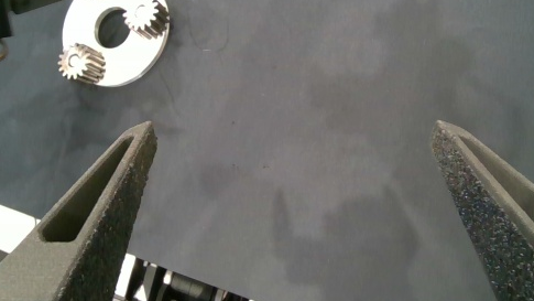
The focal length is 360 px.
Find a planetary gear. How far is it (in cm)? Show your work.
Position in the image: (83, 64)
Endpoints: (59, 58), (104, 68)
Size in the image = sqrt((104 - 59)^2 + (68 - 58)^2) = 46 px
Physical size: about 5.6 cm
Depth = focal length * physical size / size in the image = 360 * 5.6 / 46 = 43.8 cm
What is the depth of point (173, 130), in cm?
39.2
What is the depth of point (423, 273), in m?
0.320
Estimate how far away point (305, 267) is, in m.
0.344
